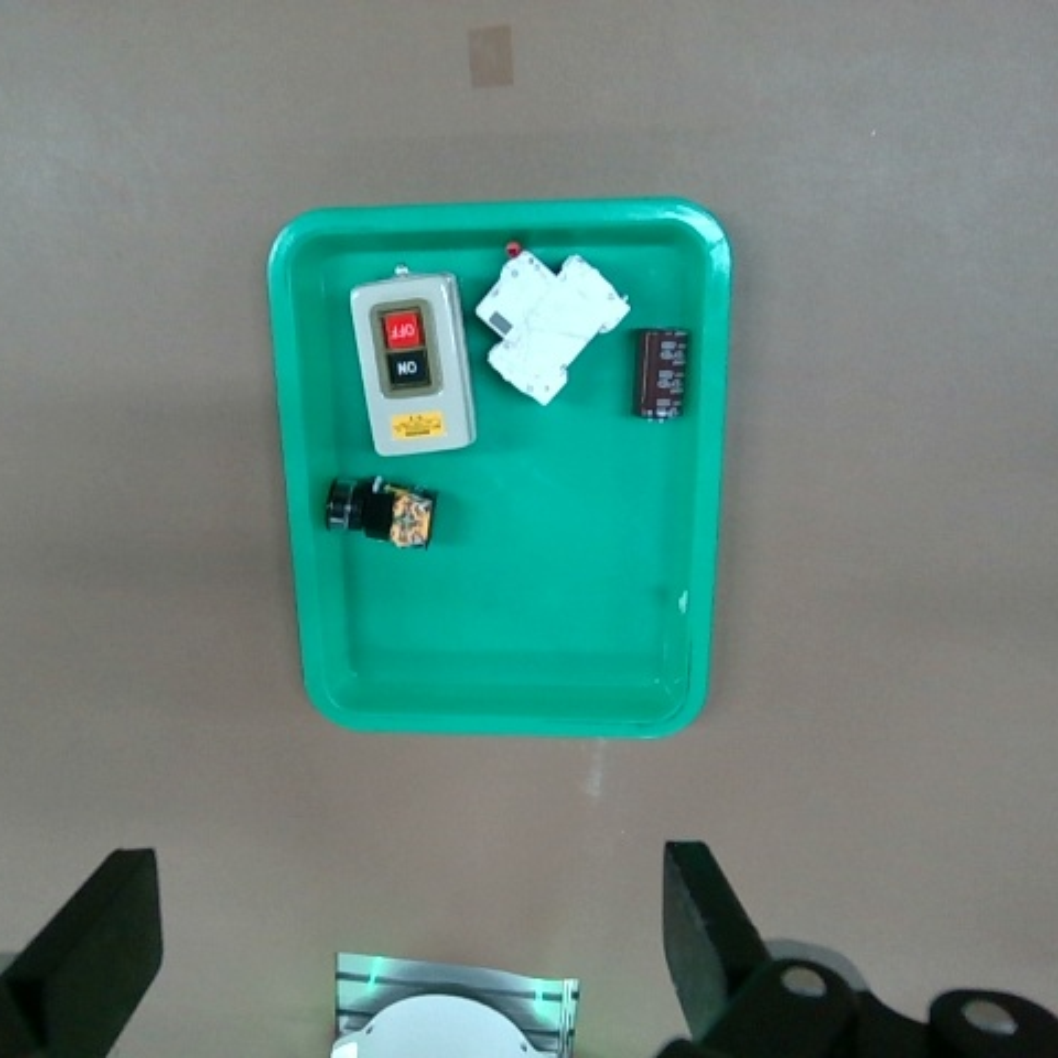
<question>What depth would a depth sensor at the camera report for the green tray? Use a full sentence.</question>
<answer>Relative to the camera, the green tray sits at a depth of 22.7 inches.</answer>
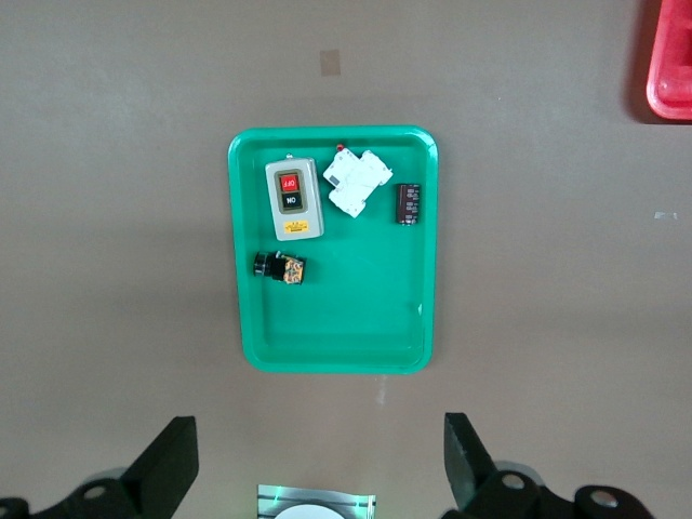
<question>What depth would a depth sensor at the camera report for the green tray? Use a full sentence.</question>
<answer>Relative to the camera, the green tray sits at a depth of 22.8 inches.</answer>
